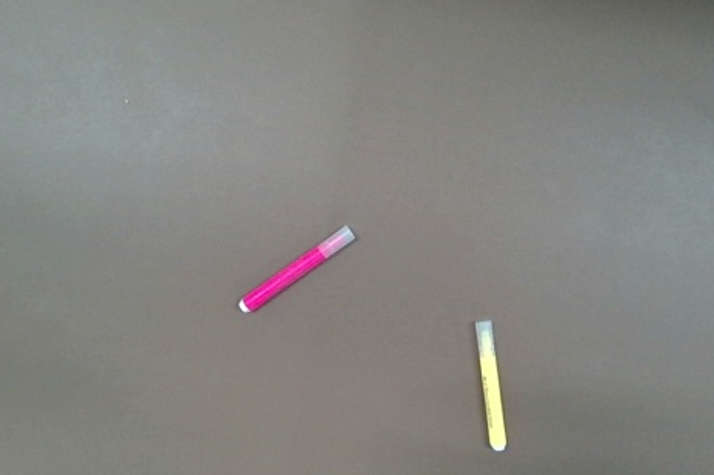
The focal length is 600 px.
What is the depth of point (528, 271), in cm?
59.1
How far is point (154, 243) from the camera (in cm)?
60.2
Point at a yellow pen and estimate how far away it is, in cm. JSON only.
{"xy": [483, 329], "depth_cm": 59.6}
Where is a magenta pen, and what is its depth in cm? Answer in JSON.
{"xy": [339, 239], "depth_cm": 59.1}
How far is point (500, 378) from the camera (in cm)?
60.4
